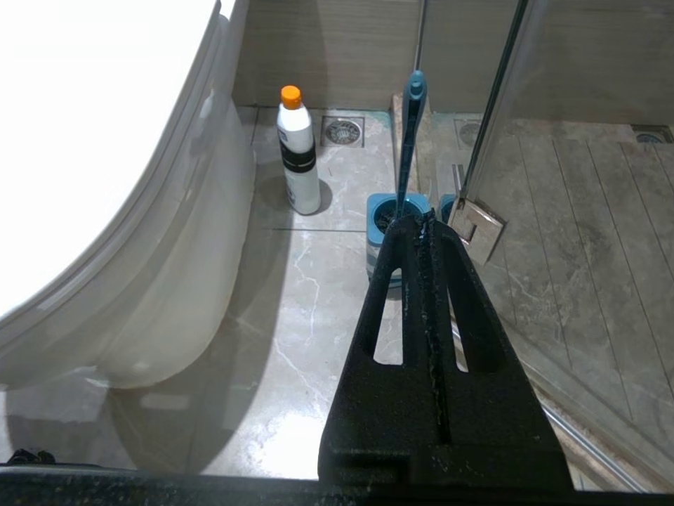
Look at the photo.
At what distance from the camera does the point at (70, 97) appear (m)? Approximately 0.465 metres.
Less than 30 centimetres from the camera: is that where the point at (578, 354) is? no
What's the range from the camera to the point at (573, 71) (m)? 0.331 metres, roughly.
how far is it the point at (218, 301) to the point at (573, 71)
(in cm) It comes to 63.0 centimetres.
